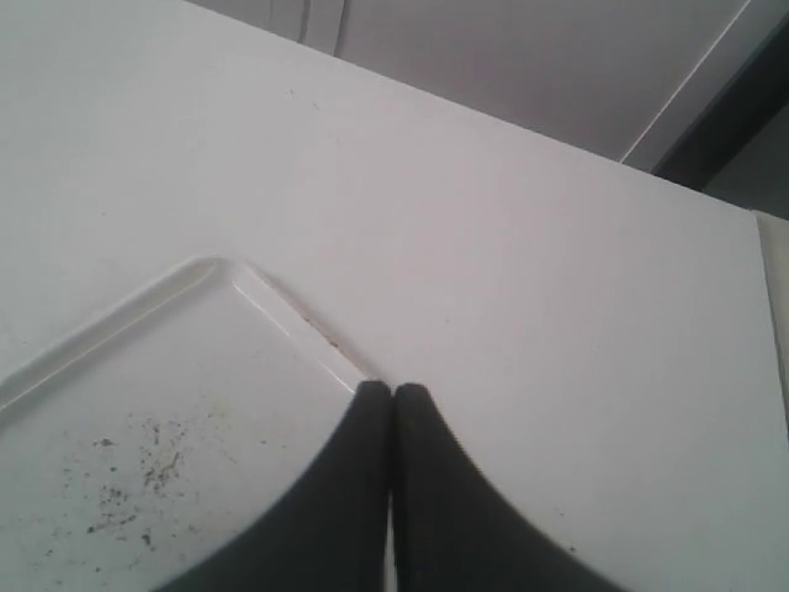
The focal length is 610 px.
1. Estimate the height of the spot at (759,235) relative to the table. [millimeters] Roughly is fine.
0 mm.
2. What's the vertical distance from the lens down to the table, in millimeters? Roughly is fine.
354 mm.
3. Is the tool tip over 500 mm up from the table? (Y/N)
N.
